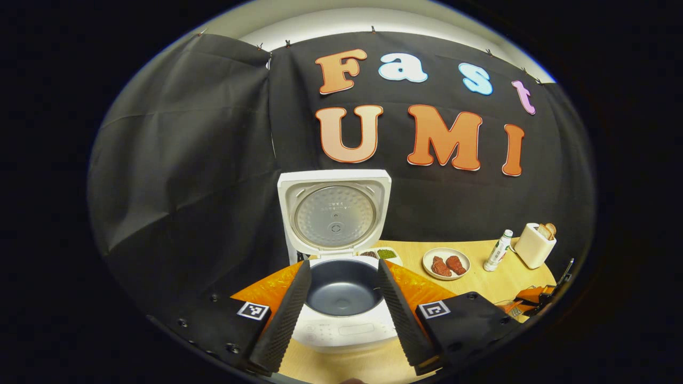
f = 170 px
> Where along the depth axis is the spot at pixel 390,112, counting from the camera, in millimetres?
~637 millimetres
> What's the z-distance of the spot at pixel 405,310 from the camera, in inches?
~2.7 inches
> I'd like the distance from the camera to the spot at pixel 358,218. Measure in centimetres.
~39.3 centimetres
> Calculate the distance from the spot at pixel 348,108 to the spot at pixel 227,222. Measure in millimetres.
~804 millimetres
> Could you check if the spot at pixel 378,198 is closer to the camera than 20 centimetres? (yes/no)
No
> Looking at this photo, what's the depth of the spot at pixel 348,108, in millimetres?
~707 millimetres
